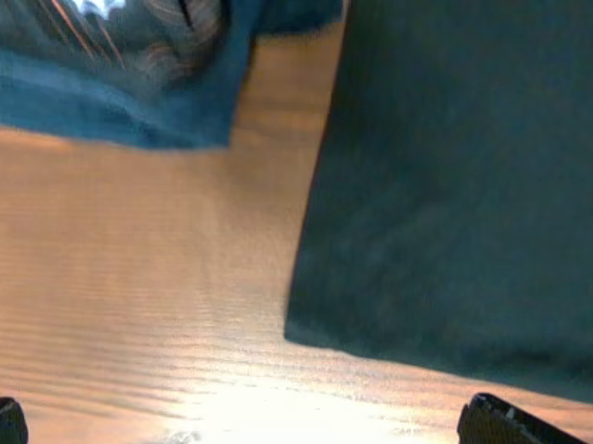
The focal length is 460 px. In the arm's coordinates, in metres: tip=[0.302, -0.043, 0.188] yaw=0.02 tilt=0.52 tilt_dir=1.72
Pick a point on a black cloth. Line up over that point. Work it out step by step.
Black cloth: pixel (494, 268)
Going straight down, the gripper lands at: (265, 329)
Offset right in the picture: about 0.140 m
Offset up in the picture: about 0.039 m
Picture right, in the arm's axes = (cos(yaw), sin(yaw)) = (cos(0.02), sin(0.02)) = (1.000, 0.020)
Picture up, in the arm's axes = (-sin(yaw), cos(yaw)) = (-0.020, 1.000)
Move = offset right * picture right + offset up * picture up = 0.140 * (1.000, 0.020) + 0.039 * (-0.020, 1.000) = (0.139, 0.042) m
Target = tip + move = (0.302, -0.043) + (0.139, 0.042) = (0.441, -0.001) m
Length of the move = sqrt(0.139^2 + 0.042^2) = 0.145 m
Already lined up (within 0.02 m)? 0.145 >= 0.02, so no
